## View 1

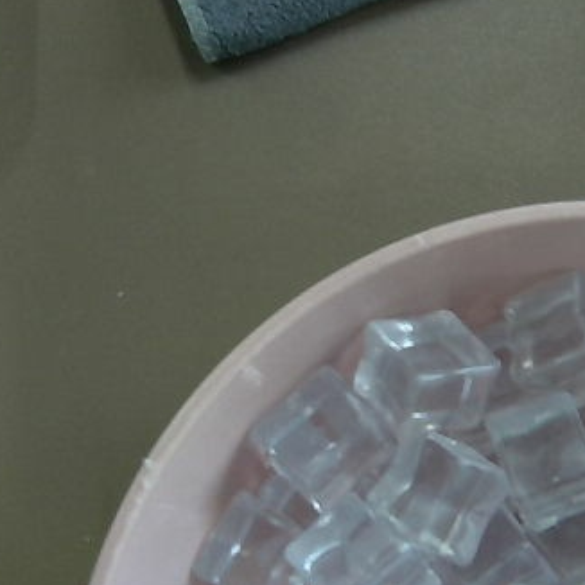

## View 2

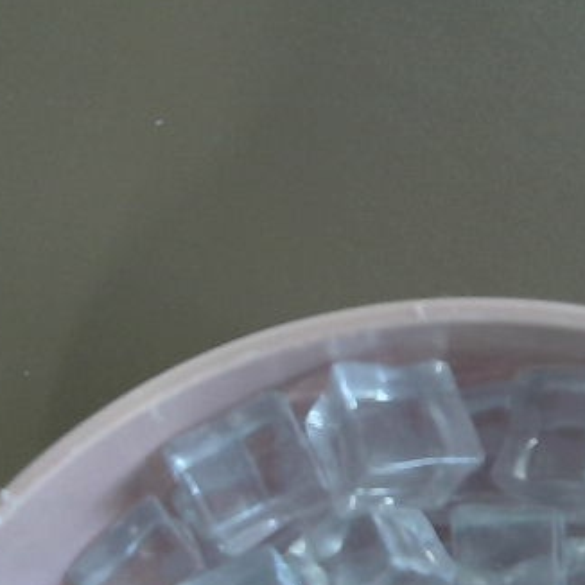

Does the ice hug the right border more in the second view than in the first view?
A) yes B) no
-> B)
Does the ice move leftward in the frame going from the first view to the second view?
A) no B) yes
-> B)
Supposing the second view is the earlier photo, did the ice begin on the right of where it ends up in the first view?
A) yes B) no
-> B)
